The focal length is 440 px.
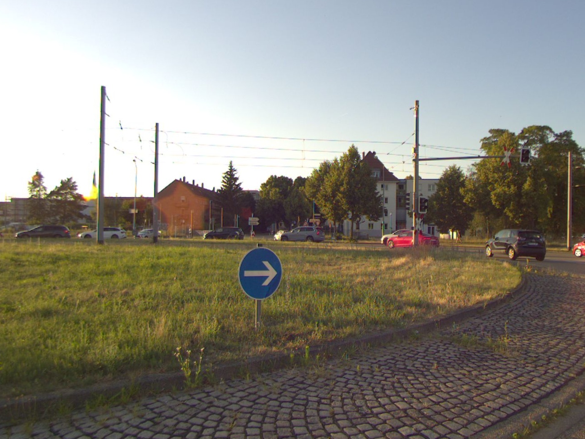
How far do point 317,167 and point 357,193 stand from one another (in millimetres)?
15791

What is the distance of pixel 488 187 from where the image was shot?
46.6 metres

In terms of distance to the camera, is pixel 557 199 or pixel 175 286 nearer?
pixel 175 286

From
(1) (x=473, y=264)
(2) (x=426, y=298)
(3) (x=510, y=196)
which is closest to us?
(2) (x=426, y=298)

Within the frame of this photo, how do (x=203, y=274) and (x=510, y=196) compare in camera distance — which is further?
(x=510, y=196)

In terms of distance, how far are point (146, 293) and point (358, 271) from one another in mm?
5954

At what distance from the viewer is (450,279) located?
982cm

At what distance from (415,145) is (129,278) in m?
21.2

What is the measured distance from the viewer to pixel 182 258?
12255 mm

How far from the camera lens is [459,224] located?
194ft

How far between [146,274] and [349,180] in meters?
48.3

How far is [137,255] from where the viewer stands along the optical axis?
1356cm

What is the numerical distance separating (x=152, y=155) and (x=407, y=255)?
22960 millimetres

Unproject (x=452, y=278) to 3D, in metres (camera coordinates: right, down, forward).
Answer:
(3.68, 1.31, 10.00)

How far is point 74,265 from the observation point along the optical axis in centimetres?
1028

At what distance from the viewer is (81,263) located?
35.1ft

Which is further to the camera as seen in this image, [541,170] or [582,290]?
[541,170]

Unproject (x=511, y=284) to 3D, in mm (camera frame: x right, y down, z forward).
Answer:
(4793, 1366, 9475)

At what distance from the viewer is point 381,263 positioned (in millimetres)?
13469

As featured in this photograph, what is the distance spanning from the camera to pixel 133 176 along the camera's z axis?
6224cm

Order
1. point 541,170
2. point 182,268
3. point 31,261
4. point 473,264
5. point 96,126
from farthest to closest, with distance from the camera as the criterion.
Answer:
point 541,170
point 96,126
point 473,264
point 31,261
point 182,268

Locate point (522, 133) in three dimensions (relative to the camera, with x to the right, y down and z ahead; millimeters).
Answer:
(25891, -9306, 48883)

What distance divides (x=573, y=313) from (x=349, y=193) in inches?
1969
